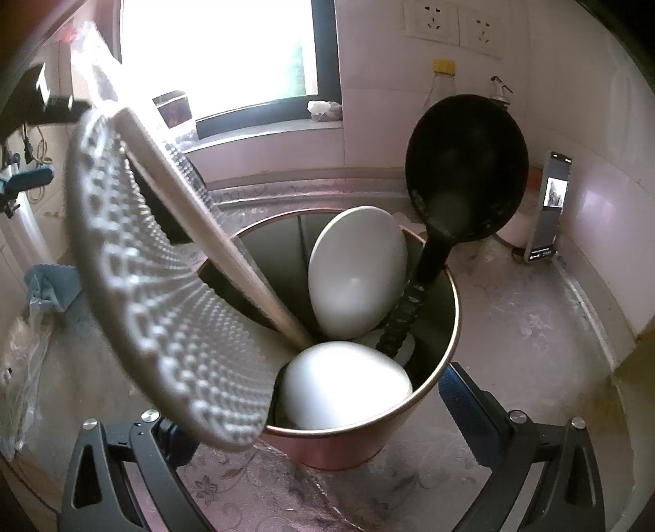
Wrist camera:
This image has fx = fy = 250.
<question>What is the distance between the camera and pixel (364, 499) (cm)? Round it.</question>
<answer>13 cm</answer>
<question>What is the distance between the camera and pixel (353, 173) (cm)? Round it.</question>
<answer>40 cm</answer>
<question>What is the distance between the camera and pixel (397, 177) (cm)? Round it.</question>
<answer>40 cm</answer>
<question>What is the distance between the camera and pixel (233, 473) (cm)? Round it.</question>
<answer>14 cm</answer>
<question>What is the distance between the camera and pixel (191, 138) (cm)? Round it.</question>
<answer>39 cm</answer>
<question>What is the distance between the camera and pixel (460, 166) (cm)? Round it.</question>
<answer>6 cm</answer>
